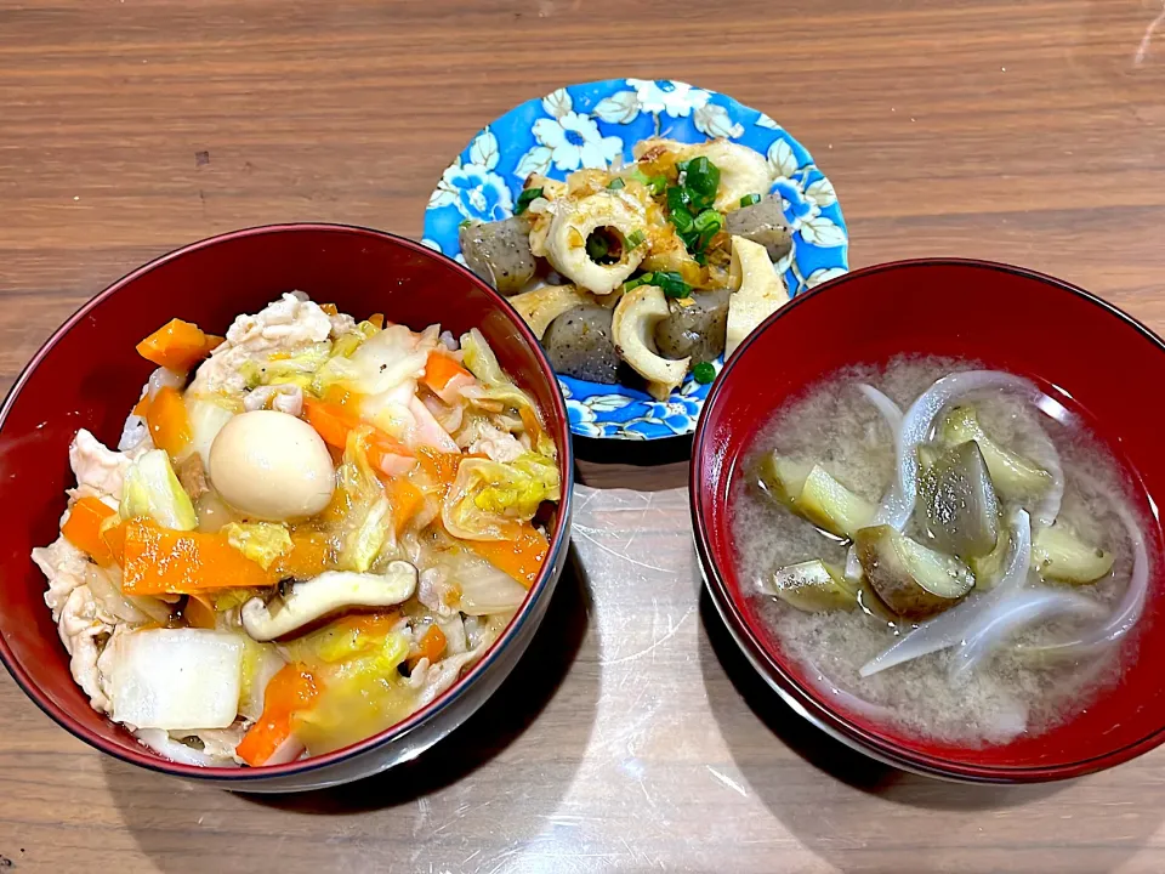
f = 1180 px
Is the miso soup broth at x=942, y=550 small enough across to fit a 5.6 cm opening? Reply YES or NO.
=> NO
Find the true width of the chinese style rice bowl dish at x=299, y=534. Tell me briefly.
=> I'd estimate 11.6 cm.
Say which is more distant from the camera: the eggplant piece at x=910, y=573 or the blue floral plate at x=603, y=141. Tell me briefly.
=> The blue floral plate is deeper.
